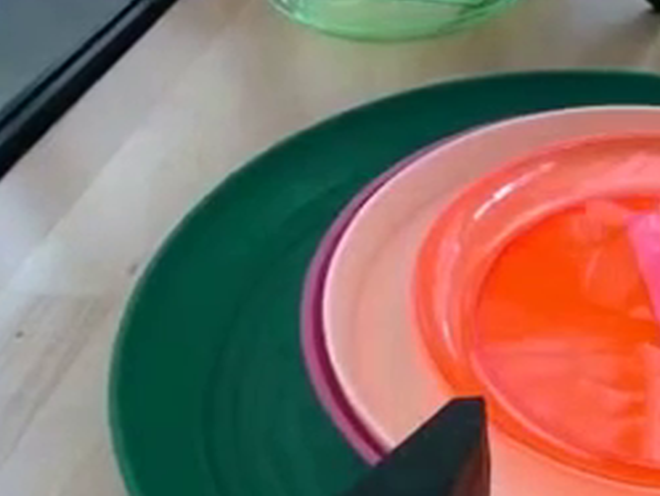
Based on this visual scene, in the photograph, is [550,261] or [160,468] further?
[550,261]

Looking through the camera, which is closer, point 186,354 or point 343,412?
point 343,412

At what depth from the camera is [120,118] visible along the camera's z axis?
1.462 feet

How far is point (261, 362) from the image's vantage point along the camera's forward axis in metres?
0.270

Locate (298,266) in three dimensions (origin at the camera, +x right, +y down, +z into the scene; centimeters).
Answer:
(-0.9, 0.6, 29.8)

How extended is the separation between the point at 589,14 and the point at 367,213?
0.256 meters

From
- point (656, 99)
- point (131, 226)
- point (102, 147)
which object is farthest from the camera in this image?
point (102, 147)

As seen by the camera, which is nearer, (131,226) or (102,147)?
(131,226)

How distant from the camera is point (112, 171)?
40.7 cm

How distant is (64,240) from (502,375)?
0.672 feet

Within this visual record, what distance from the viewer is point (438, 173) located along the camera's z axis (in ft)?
0.952

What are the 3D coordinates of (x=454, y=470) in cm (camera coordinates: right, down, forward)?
(1.2, 2.2, 8.3)

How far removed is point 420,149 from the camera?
32.6cm

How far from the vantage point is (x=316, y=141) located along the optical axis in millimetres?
328

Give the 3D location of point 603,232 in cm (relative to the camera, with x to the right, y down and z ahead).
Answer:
(8.6, -0.5, 26.8)

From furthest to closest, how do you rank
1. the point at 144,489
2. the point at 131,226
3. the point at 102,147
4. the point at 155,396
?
the point at 102,147
the point at 131,226
the point at 155,396
the point at 144,489

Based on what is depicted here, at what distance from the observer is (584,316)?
9.80 inches

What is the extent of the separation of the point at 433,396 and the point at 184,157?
0.215 meters

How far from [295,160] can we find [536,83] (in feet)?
0.309

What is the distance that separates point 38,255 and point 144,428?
0.147 m

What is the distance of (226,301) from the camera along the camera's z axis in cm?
28.6

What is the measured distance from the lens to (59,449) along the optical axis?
0.280 meters

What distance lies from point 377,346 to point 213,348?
0.056 m
